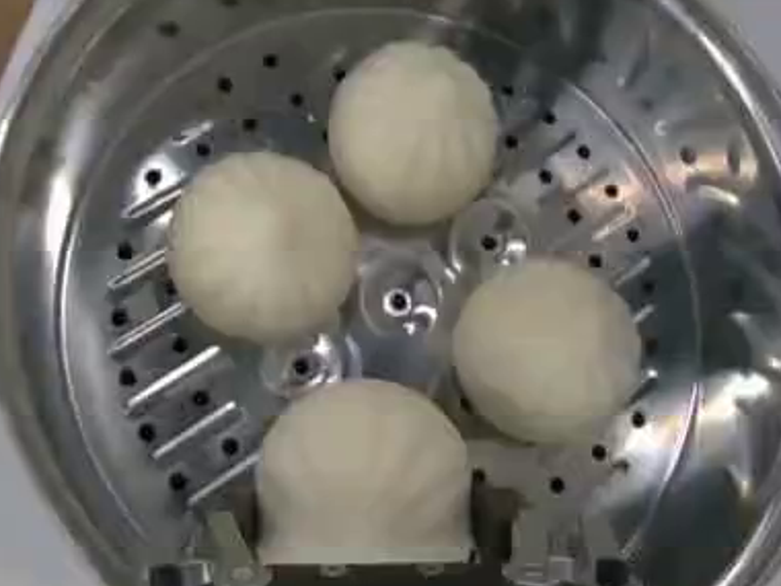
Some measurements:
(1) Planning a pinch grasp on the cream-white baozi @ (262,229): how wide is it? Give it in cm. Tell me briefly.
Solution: Width-wise, the cream-white baozi @ (262,229) comes in at 6.8 cm.
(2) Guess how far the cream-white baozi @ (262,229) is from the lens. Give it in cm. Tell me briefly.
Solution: The cream-white baozi @ (262,229) sits 23.6 cm from the camera.
